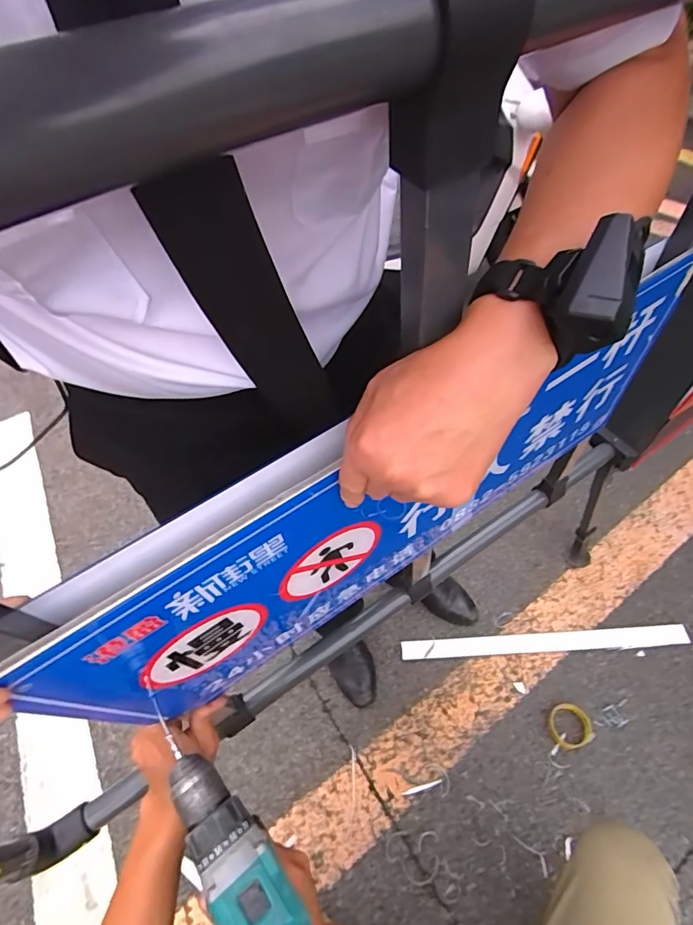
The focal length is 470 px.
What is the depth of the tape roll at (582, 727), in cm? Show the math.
Edge pixels: (546, 726), (593, 726)
Actual size ≈ 10.2 cm
Apparent size = 593 − 546 = 47 px
Depth = focal length × actual size ÷ apparent size = 470 × 10.2 ÷ 47 = 102.0 cm
